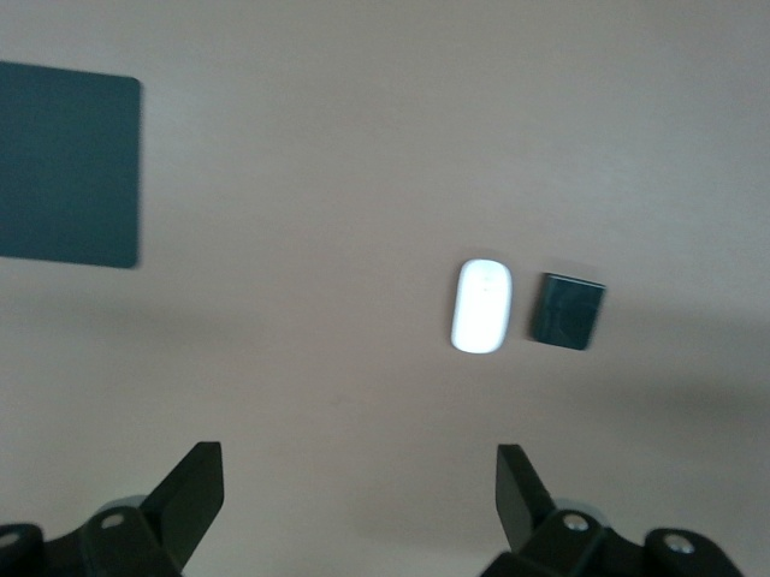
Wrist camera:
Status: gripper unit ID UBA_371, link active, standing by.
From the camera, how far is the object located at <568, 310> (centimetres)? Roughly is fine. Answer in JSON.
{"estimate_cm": 56}

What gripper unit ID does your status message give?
The gripper unit ID is UBA_371.

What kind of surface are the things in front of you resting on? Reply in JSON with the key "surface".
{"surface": "plain, smooth greyish-beige surface"}

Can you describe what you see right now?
I see a white computer mouse beside a small dark box-like object on a plain greyish-beige surface, with a flat dark teal rectangle at the upper left and my two black gripper fingers at the bottom.

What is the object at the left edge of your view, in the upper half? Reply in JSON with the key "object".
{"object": "flat dark teal rectangular mat or panel with rounded corners"}

